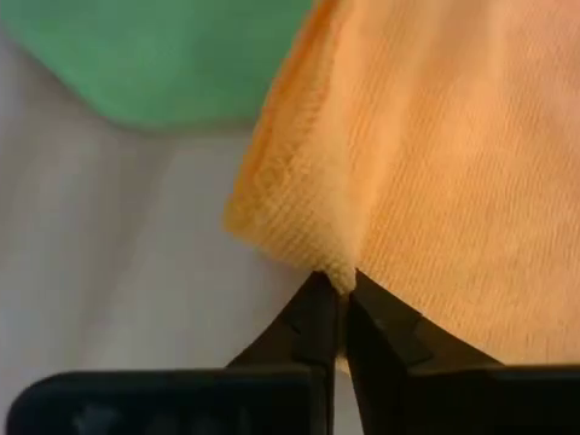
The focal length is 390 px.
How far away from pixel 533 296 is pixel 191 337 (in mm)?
124

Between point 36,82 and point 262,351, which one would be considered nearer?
point 262,351

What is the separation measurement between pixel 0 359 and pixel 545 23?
0.25 meters

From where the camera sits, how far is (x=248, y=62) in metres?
0.16

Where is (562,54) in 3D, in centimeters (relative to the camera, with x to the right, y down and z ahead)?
(11.5, -6.9, 15.9)

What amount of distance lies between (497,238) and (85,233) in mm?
154

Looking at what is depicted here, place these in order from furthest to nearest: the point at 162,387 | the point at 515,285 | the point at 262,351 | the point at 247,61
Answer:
the point at 247,61 → the point at 515,285 → the point at 262,351 → the point at 162,387

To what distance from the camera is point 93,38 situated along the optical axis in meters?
0.16

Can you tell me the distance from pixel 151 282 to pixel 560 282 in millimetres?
150

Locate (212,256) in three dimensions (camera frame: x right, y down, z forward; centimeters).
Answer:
(-2.9, 1.5, 14.7)

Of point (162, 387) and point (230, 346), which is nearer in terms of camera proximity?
point (162, 387)

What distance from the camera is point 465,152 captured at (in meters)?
0.15

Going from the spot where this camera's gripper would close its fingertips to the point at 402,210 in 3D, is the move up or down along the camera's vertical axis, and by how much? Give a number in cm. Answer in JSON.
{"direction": "up", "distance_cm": 2.1}

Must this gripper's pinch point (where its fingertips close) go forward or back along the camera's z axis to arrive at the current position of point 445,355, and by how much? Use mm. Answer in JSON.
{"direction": "back", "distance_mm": 49}

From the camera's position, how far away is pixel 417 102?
0.15m

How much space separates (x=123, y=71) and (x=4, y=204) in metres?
0.07

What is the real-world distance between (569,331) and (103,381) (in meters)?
0.15

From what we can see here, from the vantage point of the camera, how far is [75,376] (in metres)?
0.03

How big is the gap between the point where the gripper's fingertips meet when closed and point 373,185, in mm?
50

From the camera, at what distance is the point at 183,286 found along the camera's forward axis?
0.14 metres

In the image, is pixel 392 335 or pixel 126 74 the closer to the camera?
pixel 392 335

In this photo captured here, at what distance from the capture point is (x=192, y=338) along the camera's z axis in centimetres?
14.1

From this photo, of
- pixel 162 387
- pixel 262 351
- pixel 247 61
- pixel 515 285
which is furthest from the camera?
pixel 247 61

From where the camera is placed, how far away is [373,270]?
0.14 meters

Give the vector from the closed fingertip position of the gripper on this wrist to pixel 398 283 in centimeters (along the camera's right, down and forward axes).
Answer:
(2.3, 0.5, 2.9)

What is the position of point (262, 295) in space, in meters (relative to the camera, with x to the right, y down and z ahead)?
(-0.010, 0.029, 0.144)

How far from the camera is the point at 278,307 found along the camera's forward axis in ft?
0.47
